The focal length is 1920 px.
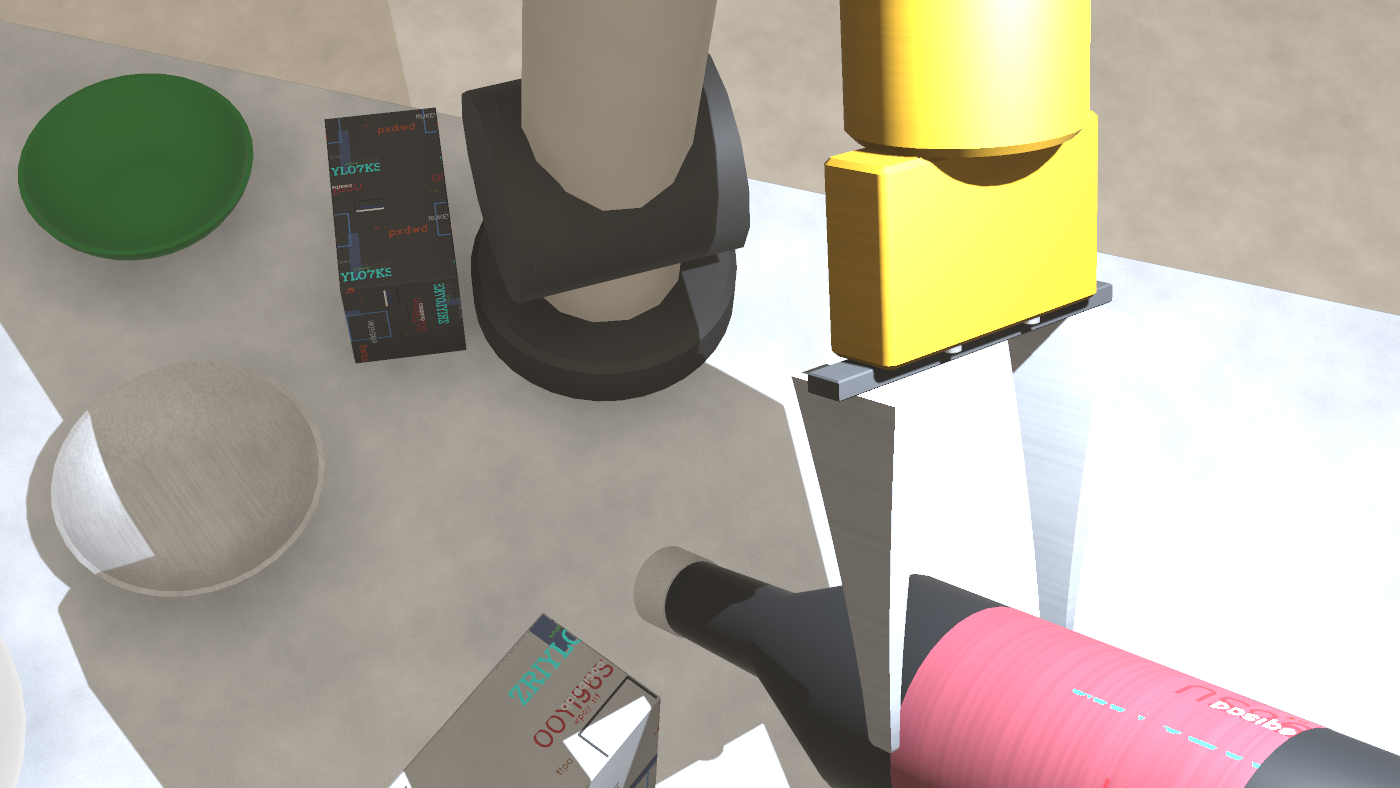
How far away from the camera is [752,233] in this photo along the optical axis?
1.088m

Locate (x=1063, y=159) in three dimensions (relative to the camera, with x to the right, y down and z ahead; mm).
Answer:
(104, -67, 547)

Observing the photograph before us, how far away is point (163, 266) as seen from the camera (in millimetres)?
1060

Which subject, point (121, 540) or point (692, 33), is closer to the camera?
point (692, 33)

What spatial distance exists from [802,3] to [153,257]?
1.363 m

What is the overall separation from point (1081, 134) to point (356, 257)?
0.519 meters

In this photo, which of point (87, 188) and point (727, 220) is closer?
point (727, 220)

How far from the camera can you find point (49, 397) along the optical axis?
1013 millimetres

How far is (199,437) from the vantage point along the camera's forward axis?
999mm

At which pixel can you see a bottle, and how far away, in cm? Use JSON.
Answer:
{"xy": [993, 695], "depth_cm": 55.2}

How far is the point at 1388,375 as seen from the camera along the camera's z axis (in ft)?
3.457

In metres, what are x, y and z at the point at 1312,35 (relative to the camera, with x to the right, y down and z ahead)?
(0.728, -0.426, 2.278)

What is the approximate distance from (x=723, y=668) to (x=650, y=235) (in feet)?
0.710

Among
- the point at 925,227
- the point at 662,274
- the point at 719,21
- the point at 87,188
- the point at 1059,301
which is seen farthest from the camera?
the point at 719,21

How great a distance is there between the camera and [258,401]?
99.7 cm

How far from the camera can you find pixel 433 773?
0.695m

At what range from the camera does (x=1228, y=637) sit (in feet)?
3.171
